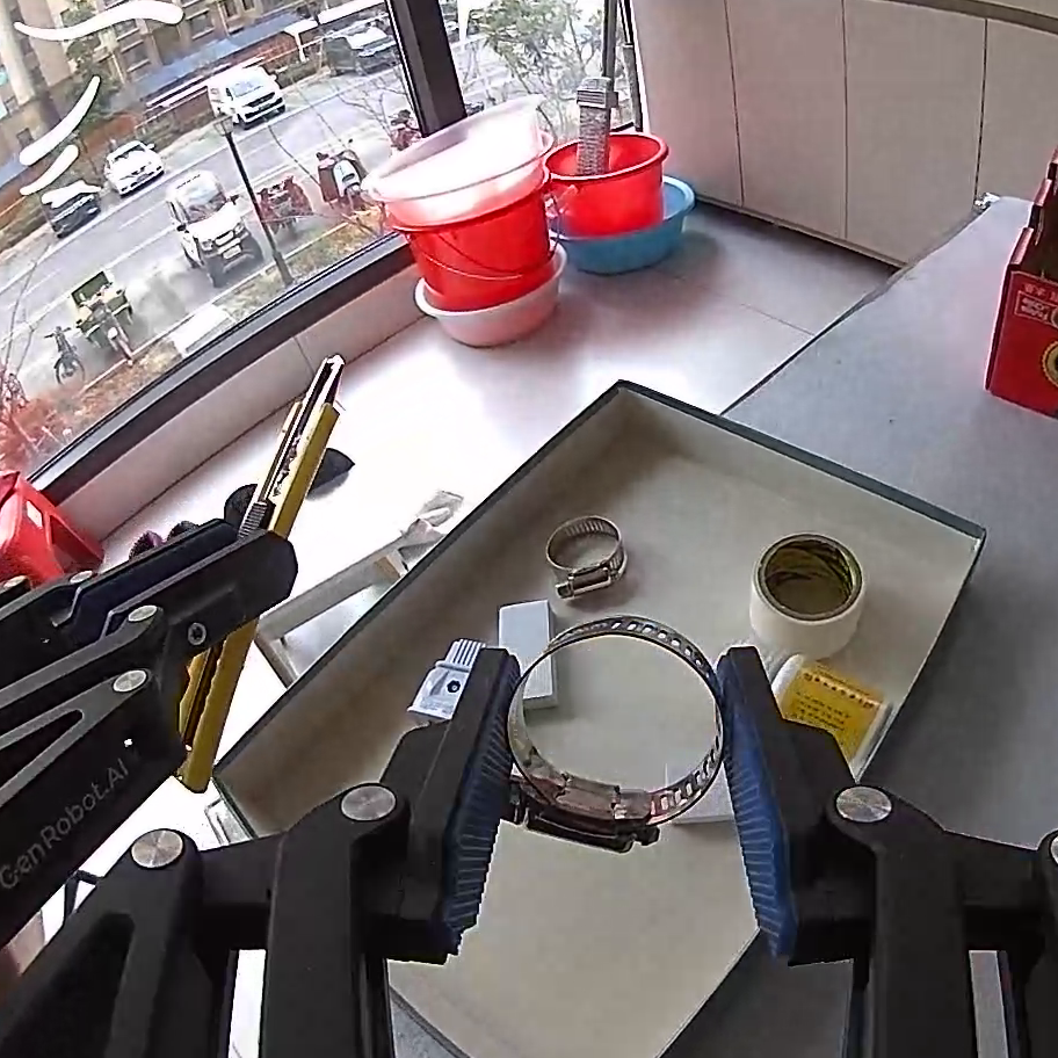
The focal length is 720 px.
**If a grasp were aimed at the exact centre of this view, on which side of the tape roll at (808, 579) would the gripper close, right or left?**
left

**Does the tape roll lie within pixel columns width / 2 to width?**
yes

